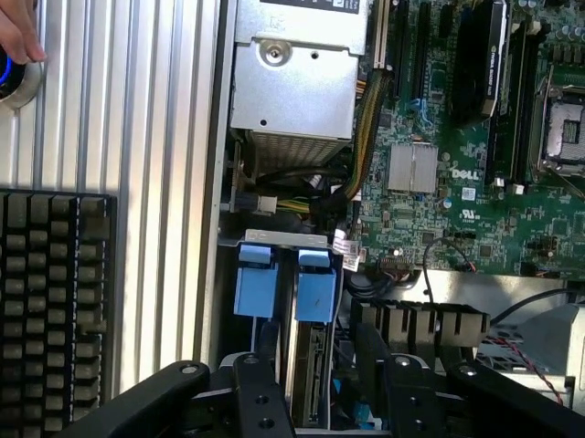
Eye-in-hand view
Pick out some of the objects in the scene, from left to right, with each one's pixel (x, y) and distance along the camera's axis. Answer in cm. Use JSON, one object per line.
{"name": "black keyboard", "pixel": [57, 262], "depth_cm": 31.3}
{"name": "silver power supply", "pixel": [296, 61], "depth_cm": 18.2}
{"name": "silver heat sink", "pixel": [412, 167], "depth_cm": 33.1}
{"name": "green motherboard", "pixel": [537, 228], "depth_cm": 34.9}

